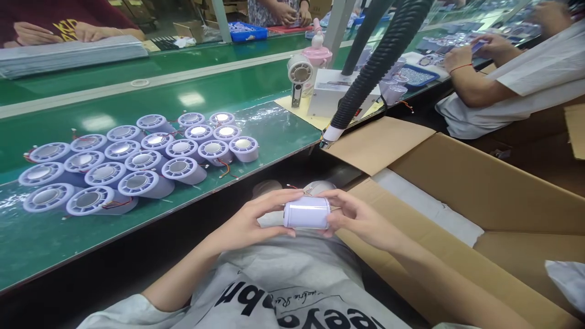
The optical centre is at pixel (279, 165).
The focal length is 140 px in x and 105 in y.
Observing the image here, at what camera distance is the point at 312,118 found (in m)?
0.424

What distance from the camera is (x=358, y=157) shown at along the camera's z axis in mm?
385

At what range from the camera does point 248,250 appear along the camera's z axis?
343mm

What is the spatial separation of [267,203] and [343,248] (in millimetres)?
343

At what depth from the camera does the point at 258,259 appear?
12.17 inches

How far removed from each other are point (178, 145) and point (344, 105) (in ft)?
1.019

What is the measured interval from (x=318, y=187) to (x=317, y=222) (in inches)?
14.16

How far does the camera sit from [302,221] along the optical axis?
0.594ft

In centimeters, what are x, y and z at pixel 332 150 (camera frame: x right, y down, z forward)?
(15.0, -5.6, 41.1)

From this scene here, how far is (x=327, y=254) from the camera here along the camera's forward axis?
0.368m

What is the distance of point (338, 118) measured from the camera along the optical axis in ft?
0.721

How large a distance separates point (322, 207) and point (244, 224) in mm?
104

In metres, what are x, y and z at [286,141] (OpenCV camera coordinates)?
(0.015, -0.080, 0.369)

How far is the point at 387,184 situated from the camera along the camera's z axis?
2.137 ft

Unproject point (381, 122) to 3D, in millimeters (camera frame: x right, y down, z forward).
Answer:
(352, -198, 500)

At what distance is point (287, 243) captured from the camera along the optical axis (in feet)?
1.250
